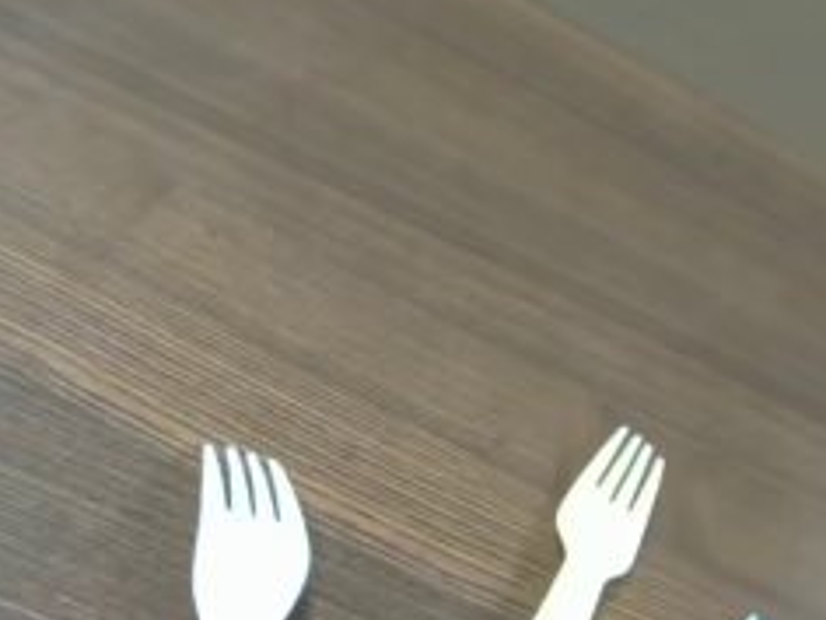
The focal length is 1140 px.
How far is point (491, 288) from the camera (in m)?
0.415
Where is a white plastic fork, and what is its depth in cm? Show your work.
Position in the image: (253, 541)
Edge pixels: (197, 609), (292, 609)
Size in the image = 292 - 197 = 95 px
Real size ≈ 2.2 cm
Depth = focal length * real size / size in the image = 1140 * 2.2 / 95 = 26.4 cm
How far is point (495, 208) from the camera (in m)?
0.457
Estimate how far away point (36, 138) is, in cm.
36.1
